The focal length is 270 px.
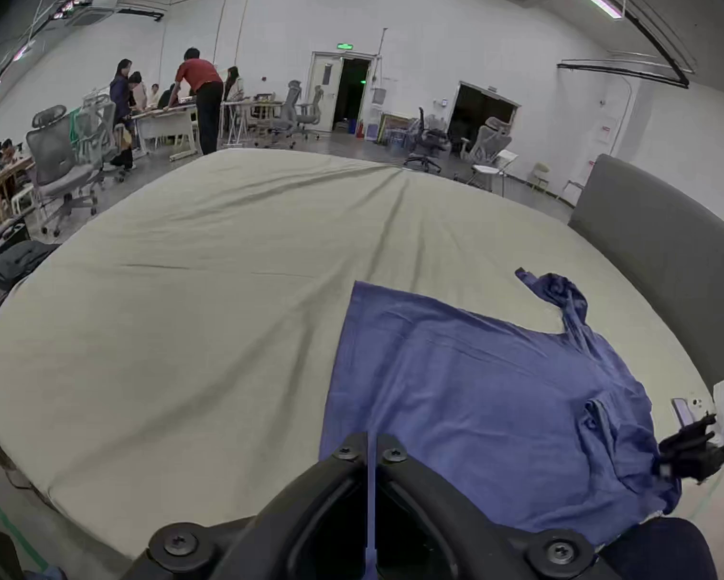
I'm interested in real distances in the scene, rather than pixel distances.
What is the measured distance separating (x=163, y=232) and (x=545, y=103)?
820.2cm

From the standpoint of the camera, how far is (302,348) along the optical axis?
1.025ft

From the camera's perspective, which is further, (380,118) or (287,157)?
(380,118)

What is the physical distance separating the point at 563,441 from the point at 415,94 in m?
7.079

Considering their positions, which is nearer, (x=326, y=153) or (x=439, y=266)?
(x=439, y=266)

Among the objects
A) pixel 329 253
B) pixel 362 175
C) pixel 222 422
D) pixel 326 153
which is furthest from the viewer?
pixel 326 153

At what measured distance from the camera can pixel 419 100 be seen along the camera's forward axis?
5426mm

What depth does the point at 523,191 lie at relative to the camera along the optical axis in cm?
532.6

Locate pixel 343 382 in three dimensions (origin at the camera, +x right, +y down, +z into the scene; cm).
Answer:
(-2.0, 10.0, 28.3)

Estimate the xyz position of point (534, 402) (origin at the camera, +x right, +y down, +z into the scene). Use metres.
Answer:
(0.224, 0.142, 0.285)

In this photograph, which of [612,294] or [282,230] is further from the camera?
[612,294]

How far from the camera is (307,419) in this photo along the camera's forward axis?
244 mm

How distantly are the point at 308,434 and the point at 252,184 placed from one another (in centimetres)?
72.0

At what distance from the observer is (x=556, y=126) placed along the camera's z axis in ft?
16.956

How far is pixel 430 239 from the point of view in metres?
0.612

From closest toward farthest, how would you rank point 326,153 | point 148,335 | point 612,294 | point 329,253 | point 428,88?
point 148,335, point 329,253, point 612,294, point 326,153, point 428,88

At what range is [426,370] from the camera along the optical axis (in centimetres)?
31.0

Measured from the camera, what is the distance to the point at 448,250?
1.918 ft

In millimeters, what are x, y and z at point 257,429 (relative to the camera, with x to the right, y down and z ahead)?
(-102, 130, 225)

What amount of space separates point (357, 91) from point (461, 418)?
24.023 feet

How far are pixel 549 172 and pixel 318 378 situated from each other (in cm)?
841.5

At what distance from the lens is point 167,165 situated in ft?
9.253

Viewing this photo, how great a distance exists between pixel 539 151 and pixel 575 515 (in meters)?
8.177
